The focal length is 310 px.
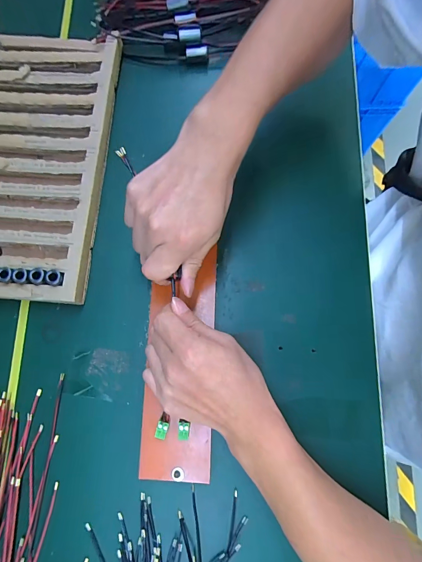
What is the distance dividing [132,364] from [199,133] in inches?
9.29

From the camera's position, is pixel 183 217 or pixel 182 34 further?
pixel 182 34

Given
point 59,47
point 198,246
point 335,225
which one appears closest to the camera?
point 198,246

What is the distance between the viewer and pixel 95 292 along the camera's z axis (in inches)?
14.09

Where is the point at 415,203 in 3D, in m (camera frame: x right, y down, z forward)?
(0.206, -0.076, 0.345)

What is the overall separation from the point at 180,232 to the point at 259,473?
215 mm

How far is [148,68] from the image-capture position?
460 millimetres

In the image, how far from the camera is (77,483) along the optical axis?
296mm

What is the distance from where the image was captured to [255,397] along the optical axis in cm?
26.2

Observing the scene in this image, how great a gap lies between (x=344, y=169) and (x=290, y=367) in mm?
257

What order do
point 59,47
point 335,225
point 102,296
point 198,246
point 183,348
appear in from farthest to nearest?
point 59,47 → point 335,225 → point 102,296 → point 198,246 → point 183,348

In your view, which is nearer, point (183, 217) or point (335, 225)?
point (183, 217)

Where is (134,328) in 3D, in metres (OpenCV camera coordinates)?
(-0.087, 0.055, 0.346)

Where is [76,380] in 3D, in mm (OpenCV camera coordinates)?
(-150, 112, 327)

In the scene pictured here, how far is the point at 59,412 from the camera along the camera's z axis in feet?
1.037

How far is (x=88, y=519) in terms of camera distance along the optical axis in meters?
0.287

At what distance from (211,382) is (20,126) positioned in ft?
1.303

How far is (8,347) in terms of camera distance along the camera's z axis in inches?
13.32

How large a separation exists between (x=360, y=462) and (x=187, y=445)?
17.1cm

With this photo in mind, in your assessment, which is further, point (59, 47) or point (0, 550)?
point (59, 47)

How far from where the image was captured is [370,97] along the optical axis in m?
1.050

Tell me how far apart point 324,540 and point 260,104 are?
14.21 inches

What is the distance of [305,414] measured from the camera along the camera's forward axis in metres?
0.319
